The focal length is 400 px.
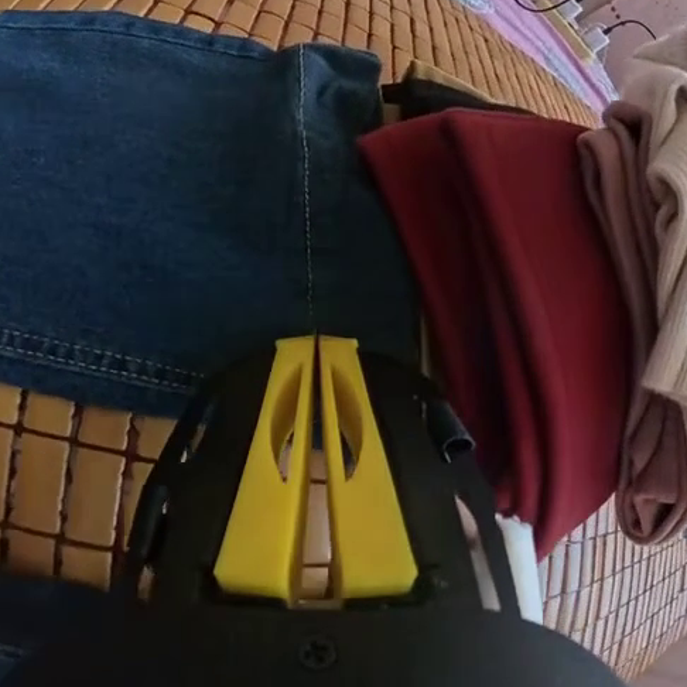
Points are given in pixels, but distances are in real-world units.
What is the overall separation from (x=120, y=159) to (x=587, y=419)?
26.7cm

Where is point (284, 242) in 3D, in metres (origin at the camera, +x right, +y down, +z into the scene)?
(-0.029, -0.051, 0.195)

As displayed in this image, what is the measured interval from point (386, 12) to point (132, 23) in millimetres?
283

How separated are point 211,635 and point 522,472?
6.26 inches

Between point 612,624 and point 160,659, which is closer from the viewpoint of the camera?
point 160,659

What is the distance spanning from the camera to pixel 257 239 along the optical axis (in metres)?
0.190

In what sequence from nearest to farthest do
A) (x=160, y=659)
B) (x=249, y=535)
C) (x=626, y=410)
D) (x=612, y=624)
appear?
(x=160, y=659)
(x=249, y=535)
(x=626, y=410)
(x=612, y=624)

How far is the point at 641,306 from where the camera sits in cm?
16.5

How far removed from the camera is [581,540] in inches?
10.88

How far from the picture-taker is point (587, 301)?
0.171 metres

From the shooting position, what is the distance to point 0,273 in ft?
0.437

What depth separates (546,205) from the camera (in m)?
0.168

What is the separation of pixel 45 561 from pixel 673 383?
0.945ft

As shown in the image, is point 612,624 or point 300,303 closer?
point 300,303

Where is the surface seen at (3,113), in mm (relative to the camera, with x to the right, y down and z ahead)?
(-178, -122, 140)

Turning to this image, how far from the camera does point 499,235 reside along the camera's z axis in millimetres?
163

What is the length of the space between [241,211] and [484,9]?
63.8 centimetres

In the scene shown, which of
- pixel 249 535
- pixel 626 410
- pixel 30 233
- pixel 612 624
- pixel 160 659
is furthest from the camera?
pixel 612 624

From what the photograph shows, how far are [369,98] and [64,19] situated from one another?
0.683ft

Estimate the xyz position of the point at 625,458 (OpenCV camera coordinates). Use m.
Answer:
(0.173, 0.070, 0.203)

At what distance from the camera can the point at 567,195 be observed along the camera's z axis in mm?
172

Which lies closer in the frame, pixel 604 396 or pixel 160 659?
pixel 160 659

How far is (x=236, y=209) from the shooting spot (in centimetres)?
18.9
